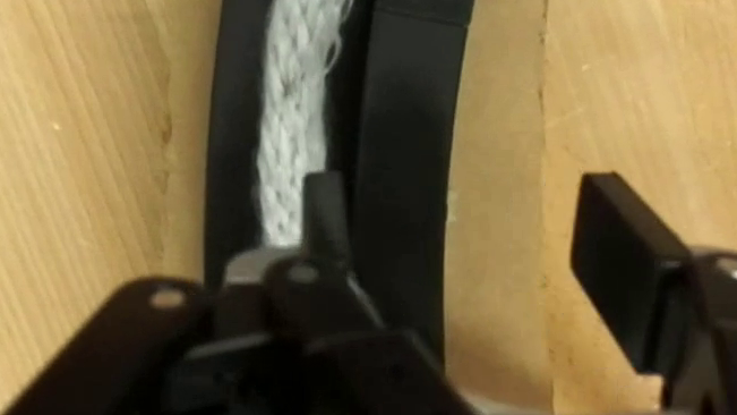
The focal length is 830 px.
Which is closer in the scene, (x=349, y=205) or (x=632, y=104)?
(x=349, y=205)

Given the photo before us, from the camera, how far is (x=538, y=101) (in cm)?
24.3

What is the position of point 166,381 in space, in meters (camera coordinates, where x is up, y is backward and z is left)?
(-0.023, -0.110, 0.027)

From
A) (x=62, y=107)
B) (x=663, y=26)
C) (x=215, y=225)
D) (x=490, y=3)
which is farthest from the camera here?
(x=663, y=26)

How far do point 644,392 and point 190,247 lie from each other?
0.188 metres

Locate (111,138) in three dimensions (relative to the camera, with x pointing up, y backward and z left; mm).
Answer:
(23, -276, 87)

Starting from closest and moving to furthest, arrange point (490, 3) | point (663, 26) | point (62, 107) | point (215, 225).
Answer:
point (215, 225)
point (490, 3)
point (62, 107)
point (663, 26)

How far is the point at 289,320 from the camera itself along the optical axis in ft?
0.375

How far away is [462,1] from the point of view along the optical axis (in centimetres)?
21.6

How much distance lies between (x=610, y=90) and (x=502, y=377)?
0.116 meters

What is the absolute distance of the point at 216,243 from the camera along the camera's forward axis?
0.697ft

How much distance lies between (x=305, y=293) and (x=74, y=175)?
17.9 centimetres

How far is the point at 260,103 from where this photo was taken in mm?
211

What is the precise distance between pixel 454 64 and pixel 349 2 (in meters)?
0.032

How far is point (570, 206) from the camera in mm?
302

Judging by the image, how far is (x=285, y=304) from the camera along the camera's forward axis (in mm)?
118

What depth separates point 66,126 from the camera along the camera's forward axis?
0.894ft

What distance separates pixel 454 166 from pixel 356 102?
0.130ft

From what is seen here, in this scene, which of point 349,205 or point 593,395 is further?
point 593,395

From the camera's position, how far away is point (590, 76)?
0.297 metres

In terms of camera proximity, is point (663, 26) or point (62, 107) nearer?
point (62, 107)

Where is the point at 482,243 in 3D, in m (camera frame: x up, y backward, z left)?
(-0.010, -0.242, -0.033)

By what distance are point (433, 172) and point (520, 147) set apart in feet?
0.120
